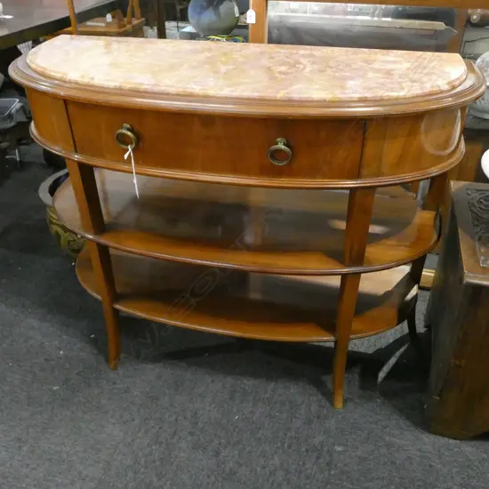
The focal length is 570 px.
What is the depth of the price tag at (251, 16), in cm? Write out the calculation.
Opposite edges: (250, 9), (250, 24)
True span ≈ 4.1 cm
Span in the image = 24 − 9 = 15 px
Distance from the camera = focal length × true span ÷ span in the image = 570 × 4.1 ÷ 15 = 155.8 cm
